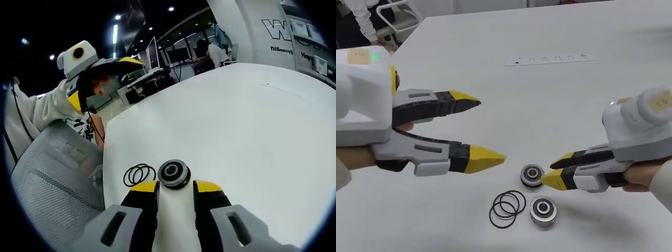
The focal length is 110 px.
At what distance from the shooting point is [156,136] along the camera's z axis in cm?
25.3

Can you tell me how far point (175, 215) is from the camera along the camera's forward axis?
105 millimetres

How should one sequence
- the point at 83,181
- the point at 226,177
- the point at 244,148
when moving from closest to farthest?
1. the point at 226,177
2. the point at 244,148
3. the point at 83,181

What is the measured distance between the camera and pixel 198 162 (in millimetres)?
160

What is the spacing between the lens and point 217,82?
44.4 centimetres

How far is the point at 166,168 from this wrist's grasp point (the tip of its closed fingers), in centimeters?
2.5

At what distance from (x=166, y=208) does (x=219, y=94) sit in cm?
34.6

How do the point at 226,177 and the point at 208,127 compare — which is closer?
the point at 226,177

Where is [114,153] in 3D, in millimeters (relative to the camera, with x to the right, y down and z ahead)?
(-150, 63, 258)

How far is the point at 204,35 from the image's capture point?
101.66 inches

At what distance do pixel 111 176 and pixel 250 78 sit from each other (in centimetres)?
60.7

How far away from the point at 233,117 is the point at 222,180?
0.144 metres

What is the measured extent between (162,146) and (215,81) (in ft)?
1.348

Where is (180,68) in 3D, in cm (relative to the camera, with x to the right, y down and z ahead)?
(15.0, -123.7, 203.1)

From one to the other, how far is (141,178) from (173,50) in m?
2.896

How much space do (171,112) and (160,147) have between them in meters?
0.146

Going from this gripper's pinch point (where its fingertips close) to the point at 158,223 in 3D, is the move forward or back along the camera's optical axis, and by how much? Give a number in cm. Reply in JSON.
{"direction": "back", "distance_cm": 2.5}

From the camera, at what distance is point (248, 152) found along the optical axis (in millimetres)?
137

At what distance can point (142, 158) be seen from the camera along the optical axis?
0.685ft

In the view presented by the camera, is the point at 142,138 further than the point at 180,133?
Yes

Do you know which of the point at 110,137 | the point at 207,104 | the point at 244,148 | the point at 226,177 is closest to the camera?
the point at 226,177

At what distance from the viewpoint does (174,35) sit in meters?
3.248

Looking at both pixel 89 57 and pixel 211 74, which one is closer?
pixel 89 57

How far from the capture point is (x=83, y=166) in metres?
0.198

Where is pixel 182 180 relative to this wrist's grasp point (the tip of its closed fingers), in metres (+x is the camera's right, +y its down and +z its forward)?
(0.009, 0.003, 0.005)

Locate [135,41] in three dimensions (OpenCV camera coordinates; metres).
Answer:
(-0.276, -0.651, 0.599)

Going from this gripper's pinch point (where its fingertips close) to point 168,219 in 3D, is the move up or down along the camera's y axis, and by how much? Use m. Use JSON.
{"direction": "down", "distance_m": 0.048}
